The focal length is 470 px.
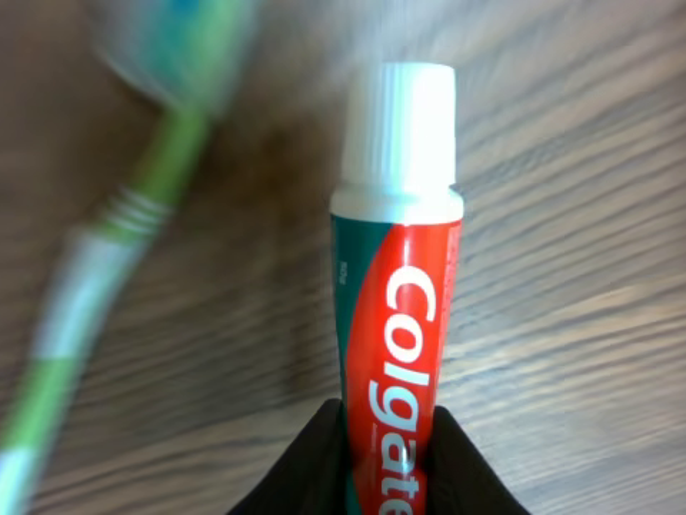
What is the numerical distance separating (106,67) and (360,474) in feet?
0.353

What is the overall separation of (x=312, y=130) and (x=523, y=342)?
97 mm

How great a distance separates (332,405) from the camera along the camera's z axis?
0.289 feet

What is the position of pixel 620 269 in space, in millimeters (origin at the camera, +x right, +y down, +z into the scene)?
(92, 4, 145)

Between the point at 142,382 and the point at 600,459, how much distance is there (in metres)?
0.170

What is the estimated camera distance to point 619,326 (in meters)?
0.153

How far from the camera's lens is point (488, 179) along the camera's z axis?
0.432 feet

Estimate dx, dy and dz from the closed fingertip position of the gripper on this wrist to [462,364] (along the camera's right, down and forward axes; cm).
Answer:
(3.3, 0.2, 5.8)

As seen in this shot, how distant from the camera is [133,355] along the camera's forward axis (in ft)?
0.464

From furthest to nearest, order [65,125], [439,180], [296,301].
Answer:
[296,301], [65,125], [439,180]

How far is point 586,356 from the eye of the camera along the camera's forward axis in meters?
0.156

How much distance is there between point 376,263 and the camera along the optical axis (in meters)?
0.066

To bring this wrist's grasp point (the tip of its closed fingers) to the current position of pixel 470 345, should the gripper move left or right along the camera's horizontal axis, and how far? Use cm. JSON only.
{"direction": "right", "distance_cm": 3.5}

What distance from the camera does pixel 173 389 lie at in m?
0.146

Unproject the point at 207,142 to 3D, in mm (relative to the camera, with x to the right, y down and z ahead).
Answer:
(-34, -30, 123)

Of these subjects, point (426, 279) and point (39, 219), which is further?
point (39, 219)

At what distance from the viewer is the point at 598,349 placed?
15.6 centimetres

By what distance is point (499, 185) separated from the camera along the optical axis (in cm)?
13.2

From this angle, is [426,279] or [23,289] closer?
[426,279]

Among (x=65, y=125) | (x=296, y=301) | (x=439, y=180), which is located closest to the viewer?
(x=439, y=180)

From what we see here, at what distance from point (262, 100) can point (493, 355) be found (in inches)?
4.20

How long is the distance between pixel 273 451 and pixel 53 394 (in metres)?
0.068

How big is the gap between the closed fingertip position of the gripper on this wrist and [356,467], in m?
0.019

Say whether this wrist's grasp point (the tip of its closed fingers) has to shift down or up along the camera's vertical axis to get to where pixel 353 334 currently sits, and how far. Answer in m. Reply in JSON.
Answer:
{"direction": "up", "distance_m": 0.022}

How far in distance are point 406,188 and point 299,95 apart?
6.7 cm

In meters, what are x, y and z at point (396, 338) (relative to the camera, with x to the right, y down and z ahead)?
(0.008, 0.012, 0.068)

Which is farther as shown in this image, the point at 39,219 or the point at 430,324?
the point at 39,219
